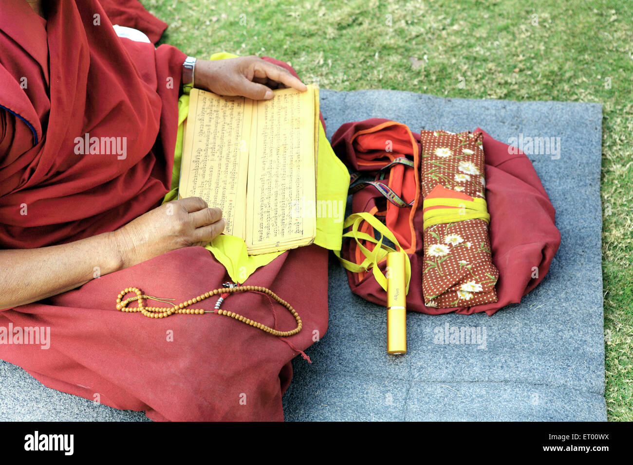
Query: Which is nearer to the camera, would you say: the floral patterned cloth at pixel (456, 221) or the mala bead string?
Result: mala bead string
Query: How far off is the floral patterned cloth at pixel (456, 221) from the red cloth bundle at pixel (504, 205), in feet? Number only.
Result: 0.3
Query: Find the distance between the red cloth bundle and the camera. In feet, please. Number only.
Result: 4.1
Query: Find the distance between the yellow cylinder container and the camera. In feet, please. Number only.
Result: 4.0
